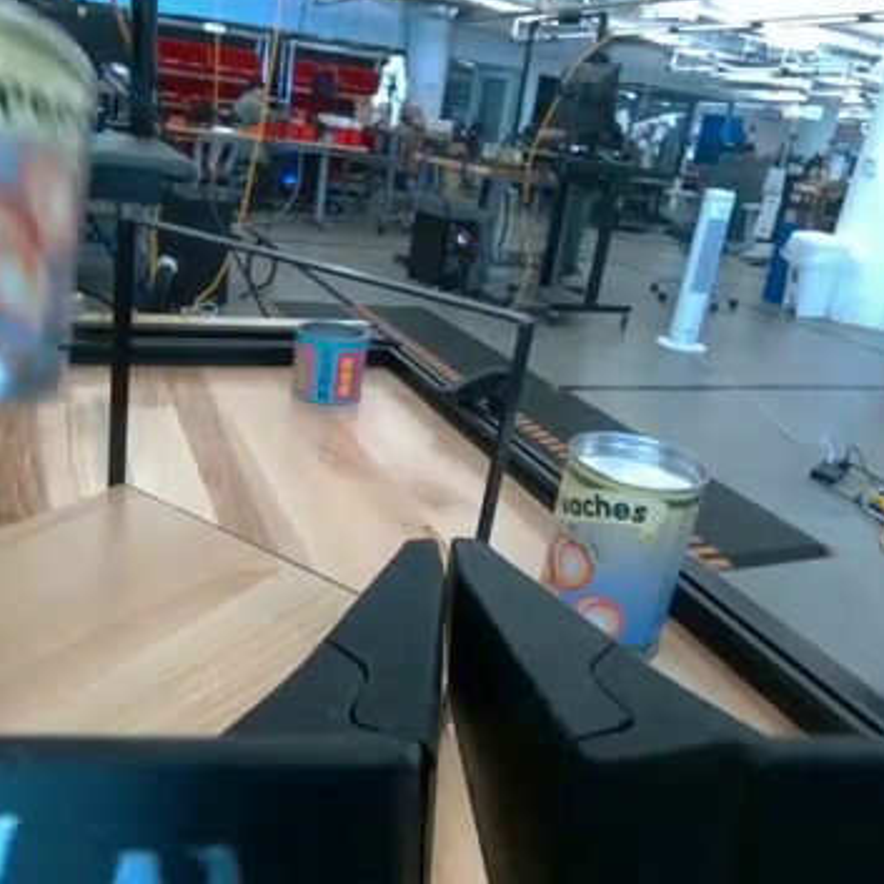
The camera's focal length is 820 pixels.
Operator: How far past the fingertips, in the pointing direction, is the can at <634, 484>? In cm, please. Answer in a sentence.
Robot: The forward offset of the can at <634, 484> from the gripper's fingertips along the approach axis is 25.2 cm.
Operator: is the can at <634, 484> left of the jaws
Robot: no
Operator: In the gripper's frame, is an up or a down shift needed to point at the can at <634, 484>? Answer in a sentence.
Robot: In the gripper frame, the vertical direction toward the can at <634, 484> is down.
